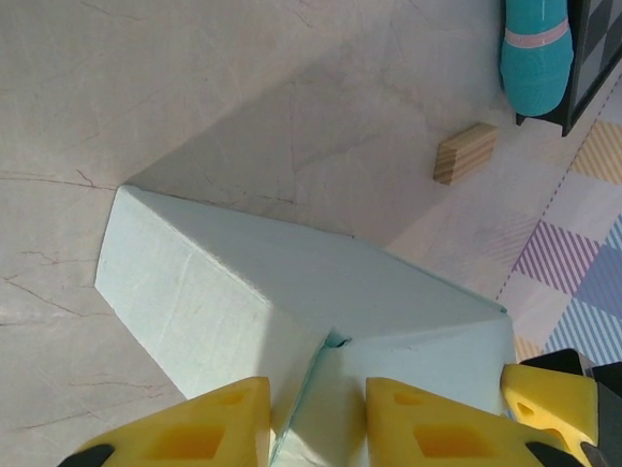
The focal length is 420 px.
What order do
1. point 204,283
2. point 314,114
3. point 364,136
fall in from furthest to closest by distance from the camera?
point 364,136 > point 314,114 > point 204,283

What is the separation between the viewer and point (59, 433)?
17.1cm

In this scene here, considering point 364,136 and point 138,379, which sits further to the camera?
point 364,136

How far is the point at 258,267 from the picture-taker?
11.9 cm

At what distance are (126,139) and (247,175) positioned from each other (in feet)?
0.18

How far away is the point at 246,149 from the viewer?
0.591 feet

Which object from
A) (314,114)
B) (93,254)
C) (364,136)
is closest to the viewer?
(93,254)

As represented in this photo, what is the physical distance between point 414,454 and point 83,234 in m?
0.13

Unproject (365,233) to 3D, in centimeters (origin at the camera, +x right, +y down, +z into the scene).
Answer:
(3.5, 0.0, 27.5)

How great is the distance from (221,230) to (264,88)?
0.217 feet

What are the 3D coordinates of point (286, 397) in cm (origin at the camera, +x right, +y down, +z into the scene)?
(-0.5, 3.5, 9.0)

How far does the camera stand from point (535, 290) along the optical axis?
63.5 centimetres

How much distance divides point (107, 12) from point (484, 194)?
35.3cm

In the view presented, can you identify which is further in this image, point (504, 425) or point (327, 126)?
point (327, 126)

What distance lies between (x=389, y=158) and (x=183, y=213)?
0.495 ft

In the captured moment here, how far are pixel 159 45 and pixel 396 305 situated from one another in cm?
11.4

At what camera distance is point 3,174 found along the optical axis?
0.12 meters

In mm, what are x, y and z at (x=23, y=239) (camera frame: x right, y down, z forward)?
(-91, 2, 133)

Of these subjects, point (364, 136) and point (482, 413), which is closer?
point (482, 413)

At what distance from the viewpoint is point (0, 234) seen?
0.13m

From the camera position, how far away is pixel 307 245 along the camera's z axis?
17.7 centimetres

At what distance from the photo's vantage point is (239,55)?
0.16 m

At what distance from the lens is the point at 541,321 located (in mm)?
621
